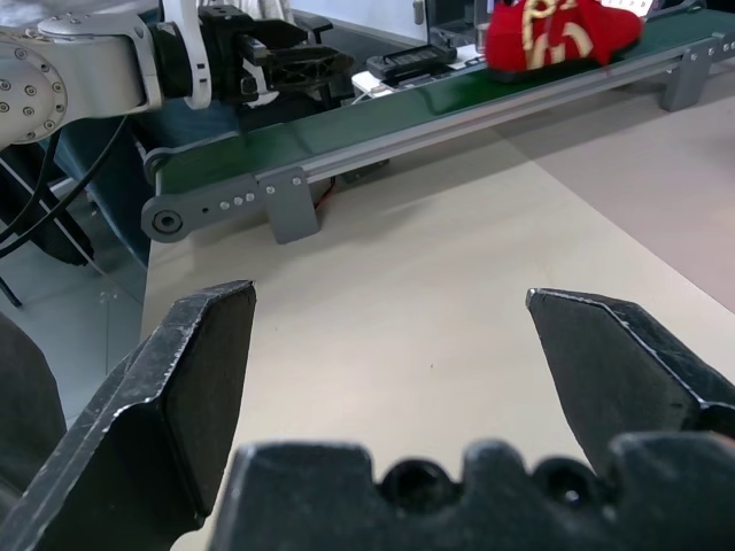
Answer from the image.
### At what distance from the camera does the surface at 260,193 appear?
I'd estimate 36.9 cm.

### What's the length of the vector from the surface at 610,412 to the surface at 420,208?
~36.0 cm

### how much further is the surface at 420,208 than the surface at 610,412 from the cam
The surface at 420,208 is farther by 34.9 cm.

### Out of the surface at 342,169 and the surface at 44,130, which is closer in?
The closer one is the surface at 44,130.

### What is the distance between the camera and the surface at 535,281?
About 33.2 cm from the camera.

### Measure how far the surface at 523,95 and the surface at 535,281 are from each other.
Somewhere around 17.7 cm.

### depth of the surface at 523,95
Maybe 39.8 cm.

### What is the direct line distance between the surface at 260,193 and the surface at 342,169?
Best guess: 7.2 cm.

